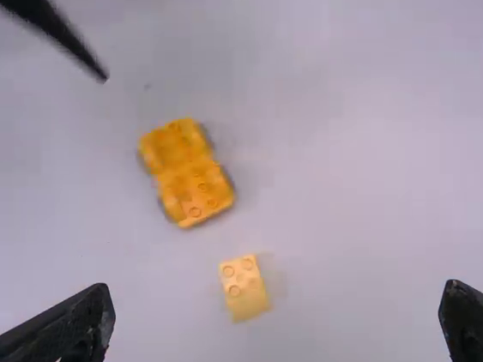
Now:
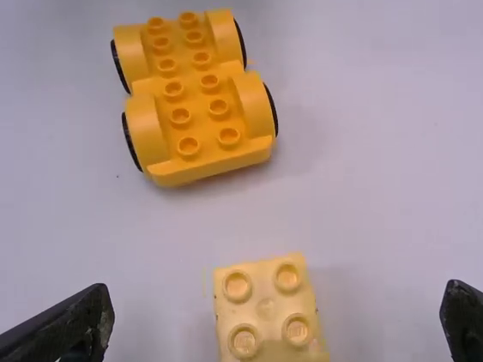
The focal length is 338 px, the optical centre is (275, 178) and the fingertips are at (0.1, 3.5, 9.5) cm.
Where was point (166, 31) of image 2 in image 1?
[163, 139]
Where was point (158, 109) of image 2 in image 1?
[174, 192]
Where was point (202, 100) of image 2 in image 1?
[194, 182]
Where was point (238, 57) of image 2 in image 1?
[205, 151]
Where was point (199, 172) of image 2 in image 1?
[201, 220]
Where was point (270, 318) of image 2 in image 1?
[242, 281]
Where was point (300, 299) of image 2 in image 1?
[253, 271]
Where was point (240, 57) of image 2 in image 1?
[206, 150]
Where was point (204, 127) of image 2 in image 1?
[199, 199]
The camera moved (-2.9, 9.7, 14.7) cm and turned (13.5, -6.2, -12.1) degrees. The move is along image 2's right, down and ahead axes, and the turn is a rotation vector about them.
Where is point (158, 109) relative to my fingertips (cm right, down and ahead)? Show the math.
In image 1: (174, 192)
Lens distortion: small
Without the rotation = (174, 192) rotated by (-13.5, 6.2, 12.1) degrees = (201, 254)
Shift in y = 254 - 109 = 145 px
Pixels from centre = 254 - 178 = 76 px
Depth = (focal length * move down - pixels from centre * move ahead) / shift = (338 * 9.7 - 76 * 14.7) / 145 = (3278.6 - 1117.2) / 145 = 2161.4 / 145 = 14.9 cm
Right of the camera = (x - centre x) * depth / focal length = (158 - 275) * 14.9 / 338 = -5.2 cm
Down from the camera = (y - centre y) * depth / focal length = (109 - 178) * 14.9 / 338 = -3.0 cm
From the fingertips = (right, down, depth) - fingertips = (-5.2, -3.0, 14.9) - (0.1, 3.5, 9.5) = (-5.3, -6.5, 5.4) cm
Between the fingers? no
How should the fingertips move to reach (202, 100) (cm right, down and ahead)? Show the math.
In image 1: (194, 182)
Lens distortion: small
Without the rotation = (194, 182) rotated by (-13.5, 6.2, 12.1) degrees = (223, 248)
Shift in y = 248 - 100 = 148 px
Pixels from centre = 248 - 178 = 70 px
Depth = (focal length * move down - pixels from centre * move ahead) / shift = (338 * 9.7 - 70 * 14.7) / 148 = (3278.6 - 1029) / 148 = 2249.6 / 148 = 15.2 cm
Right of the camera = (x - centre x) * depth / focal length = (202 - 275) * 15.2 / 338 = -3.3 cm
Down from the camera = (y - centre y) * depth / focal length = (100 - 178) * 15.2 / 338 = -3.5 cm
From the fingertips = (right, down, depth) - fingertips = (-3.3, -3.5, 15.2) - (0.1, 3.5, 9.5) = (-3.4, -7.0, 5.7) cm
Between the fingers? no
